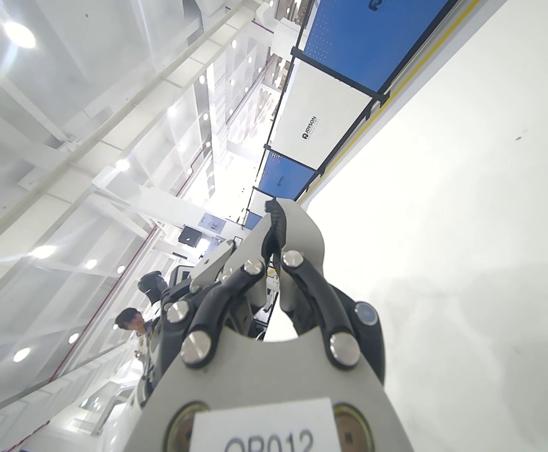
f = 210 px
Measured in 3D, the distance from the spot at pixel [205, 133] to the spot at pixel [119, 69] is 3.32 m.
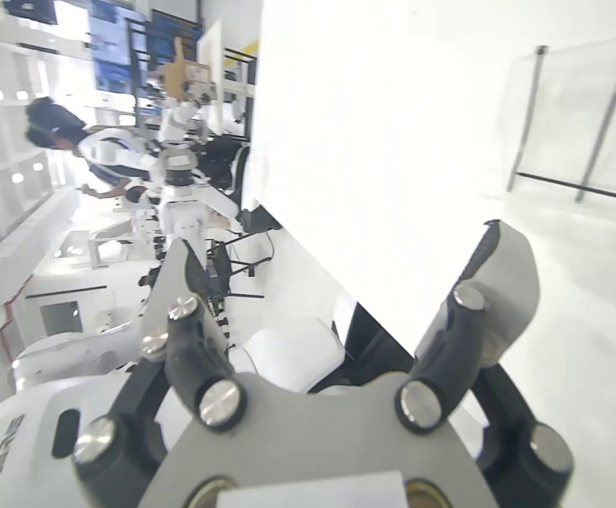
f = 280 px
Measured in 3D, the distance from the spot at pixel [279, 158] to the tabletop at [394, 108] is 0.35 m.
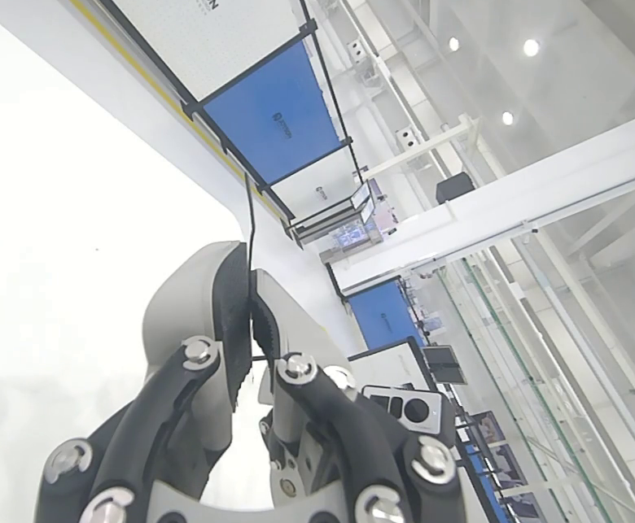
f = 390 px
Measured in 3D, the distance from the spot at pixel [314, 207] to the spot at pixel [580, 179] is 2.31 m.
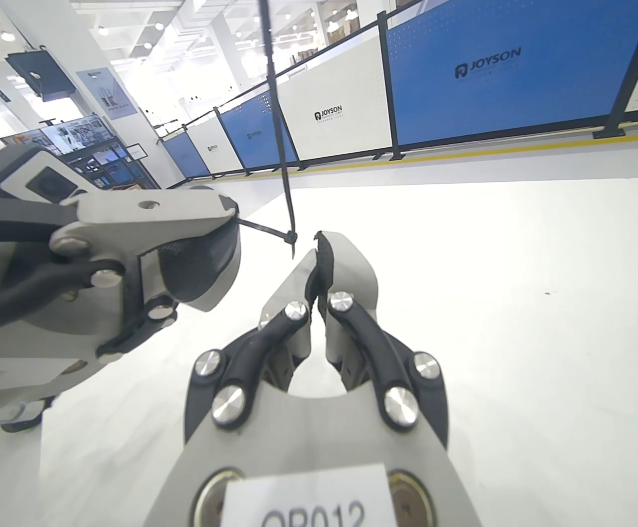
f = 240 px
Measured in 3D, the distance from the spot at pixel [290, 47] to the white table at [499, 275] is 6.63 m.
